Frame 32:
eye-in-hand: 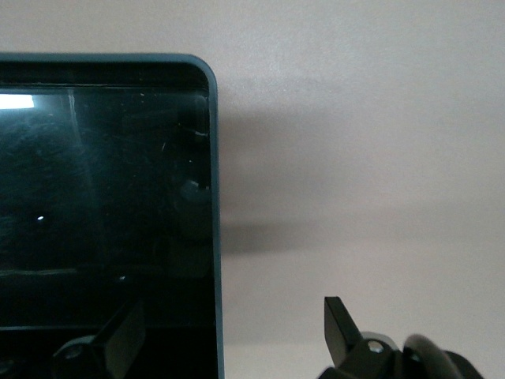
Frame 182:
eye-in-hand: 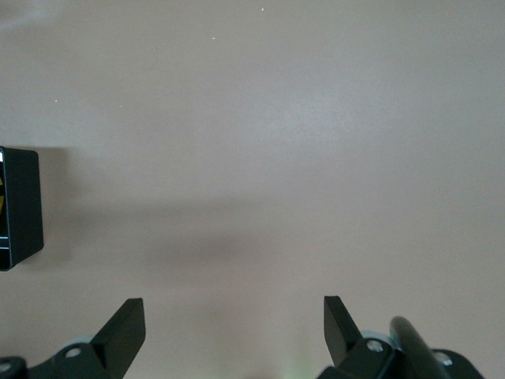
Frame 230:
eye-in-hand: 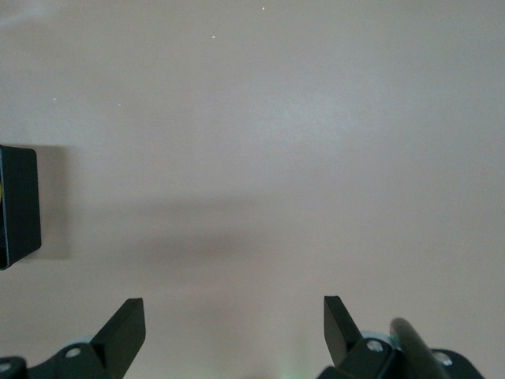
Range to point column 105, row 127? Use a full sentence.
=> In this image, the depth of point column 105, row 127 is roughly 63.5 centimeters.
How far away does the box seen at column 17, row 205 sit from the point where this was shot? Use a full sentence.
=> Judging by eye, the box seen at column 17, row 205 is 58.5 centimeters from the camera.
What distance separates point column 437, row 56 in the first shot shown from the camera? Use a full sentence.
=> Point column 437, row 56 in the first shot shown has a depth from the camera of 22.5 centimeters.
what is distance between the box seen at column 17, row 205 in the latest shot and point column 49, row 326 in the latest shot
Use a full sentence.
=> The distance from the box seen at column 17, row 205 in the latest shot to point column 49, row 326 in the latest shot is 30.3 centimeters.
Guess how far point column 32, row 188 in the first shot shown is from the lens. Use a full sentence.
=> The range from the camera to point column 32, row 188 in the first shot shown is 25.0 centimeters.
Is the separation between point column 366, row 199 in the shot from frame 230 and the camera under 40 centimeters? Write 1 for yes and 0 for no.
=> 0
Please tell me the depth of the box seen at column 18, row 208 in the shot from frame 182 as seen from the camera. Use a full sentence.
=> The estimated depth of the box seen at column 18, row 208 in the shot from frame 182 from the camera is 58.2 centimeters.
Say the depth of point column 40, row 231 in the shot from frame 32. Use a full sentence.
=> Point column 40, row 231 in the shot from frame 32 appears at a camera distance of 25.9 centimeters.
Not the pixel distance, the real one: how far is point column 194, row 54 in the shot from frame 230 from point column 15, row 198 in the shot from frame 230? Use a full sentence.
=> The real-world distance between point column 194, row 54 in the shot from frame 230 and point column 15, row 198 in the shot from frame 230 is approximately 44.4 centimeters.
